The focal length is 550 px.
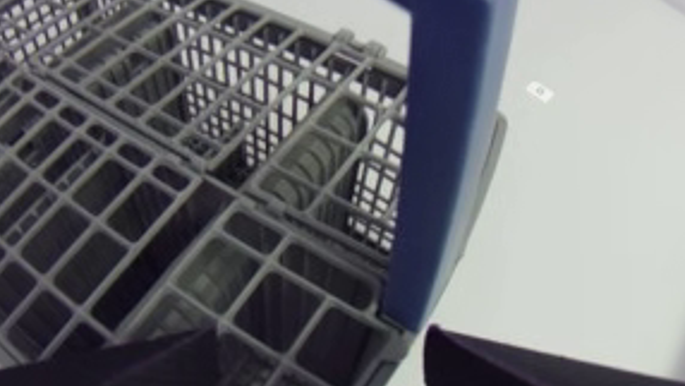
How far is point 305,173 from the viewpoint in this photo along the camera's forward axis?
162 millimetres

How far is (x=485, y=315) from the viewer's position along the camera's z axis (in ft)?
0.853

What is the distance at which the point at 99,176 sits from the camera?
0.155 m

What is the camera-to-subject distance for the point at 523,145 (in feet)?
1.085

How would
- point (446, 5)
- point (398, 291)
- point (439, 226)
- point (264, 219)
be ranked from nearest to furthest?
1. point (446, 5)
2. point (439, 226)
3. point (398, 291)
4. point (264, 219)

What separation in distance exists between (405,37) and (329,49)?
21.9cm

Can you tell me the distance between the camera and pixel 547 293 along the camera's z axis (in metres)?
0.270

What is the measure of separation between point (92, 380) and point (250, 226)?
0.290 ft

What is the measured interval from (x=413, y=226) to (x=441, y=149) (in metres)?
0.021

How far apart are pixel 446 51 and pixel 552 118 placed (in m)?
0.309

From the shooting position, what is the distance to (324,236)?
149 mm

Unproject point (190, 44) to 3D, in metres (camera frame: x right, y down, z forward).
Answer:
(-0.053, -0.052, 0.181)

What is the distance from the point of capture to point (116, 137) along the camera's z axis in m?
0.157

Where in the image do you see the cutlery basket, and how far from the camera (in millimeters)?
[65, 202], 142 millimeters

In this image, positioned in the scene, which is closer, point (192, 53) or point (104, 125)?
point (104, 125)

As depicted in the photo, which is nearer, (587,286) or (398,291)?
(398,291)

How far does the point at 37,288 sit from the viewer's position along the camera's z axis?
0.412ft

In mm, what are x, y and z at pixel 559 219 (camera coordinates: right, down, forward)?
(126, 15, 300)
